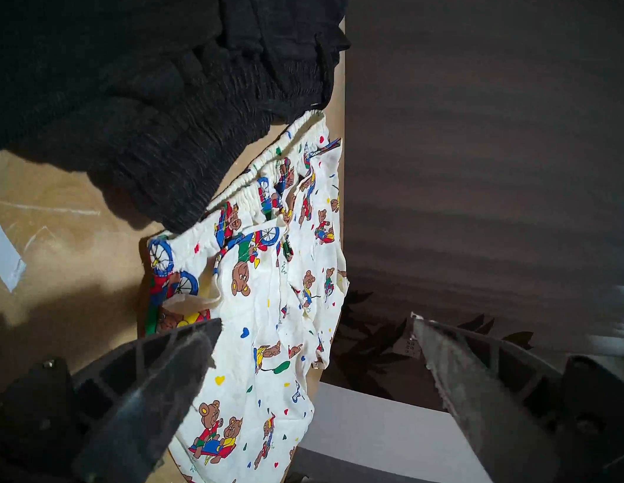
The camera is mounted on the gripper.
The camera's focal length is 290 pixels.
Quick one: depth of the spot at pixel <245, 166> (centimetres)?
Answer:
22.9 cm.
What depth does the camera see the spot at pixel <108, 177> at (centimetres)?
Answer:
12.0 cm.
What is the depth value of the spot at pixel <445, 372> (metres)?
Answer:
0.088 m.
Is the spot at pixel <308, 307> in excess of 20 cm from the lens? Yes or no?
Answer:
Yes.
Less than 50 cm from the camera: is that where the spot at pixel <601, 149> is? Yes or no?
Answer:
No.
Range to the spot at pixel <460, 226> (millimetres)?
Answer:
1096 mm.
